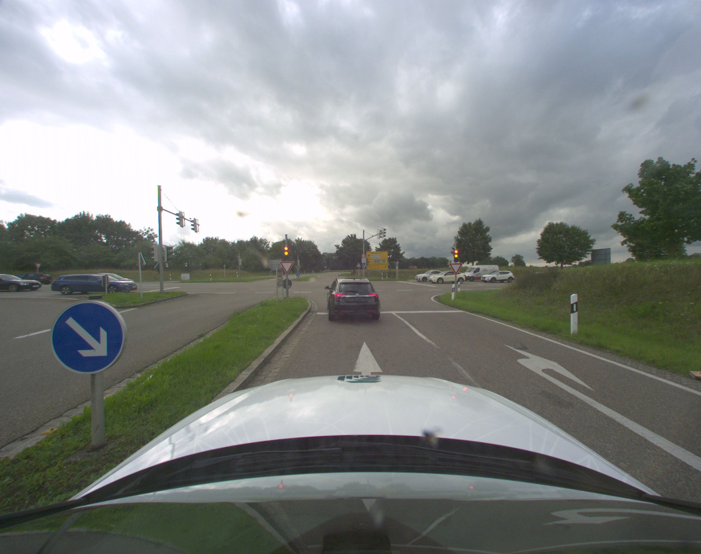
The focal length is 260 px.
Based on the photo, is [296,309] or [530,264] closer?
[296,309]

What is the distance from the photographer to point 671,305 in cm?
715

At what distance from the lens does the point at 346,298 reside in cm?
848

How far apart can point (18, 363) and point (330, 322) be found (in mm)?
6894

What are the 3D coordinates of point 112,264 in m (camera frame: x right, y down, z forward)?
(-53.65, -2.29, 57.86)

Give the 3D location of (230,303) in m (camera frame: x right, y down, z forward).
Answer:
(-7.06, 1.55, 14.87)

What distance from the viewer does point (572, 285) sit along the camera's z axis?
11405mm

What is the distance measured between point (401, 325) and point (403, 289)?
54.7 ft

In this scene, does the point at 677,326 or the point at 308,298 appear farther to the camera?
the point at 308,298

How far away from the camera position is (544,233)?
54.0 metres

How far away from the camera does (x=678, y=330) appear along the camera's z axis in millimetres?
6270

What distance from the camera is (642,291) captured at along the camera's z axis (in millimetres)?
8392

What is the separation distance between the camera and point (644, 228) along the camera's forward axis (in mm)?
14247

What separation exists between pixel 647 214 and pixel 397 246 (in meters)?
42.9

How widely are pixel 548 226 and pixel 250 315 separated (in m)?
63.8

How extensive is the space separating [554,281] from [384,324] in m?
9.52

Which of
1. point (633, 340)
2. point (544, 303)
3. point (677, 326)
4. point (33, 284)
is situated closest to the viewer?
point (633, 340)

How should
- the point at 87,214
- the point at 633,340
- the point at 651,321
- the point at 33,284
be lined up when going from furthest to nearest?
the point at 87,214 > the point at 33,284 > the point at 651,321 > the point at 633,340

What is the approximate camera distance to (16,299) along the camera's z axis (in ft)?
56.6

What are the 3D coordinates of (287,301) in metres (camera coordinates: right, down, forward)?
(-3.46, 1.33, 13.39)

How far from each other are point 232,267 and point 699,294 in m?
70.6

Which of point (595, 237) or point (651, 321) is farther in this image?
point (595, 237)

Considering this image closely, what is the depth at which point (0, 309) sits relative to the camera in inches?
519
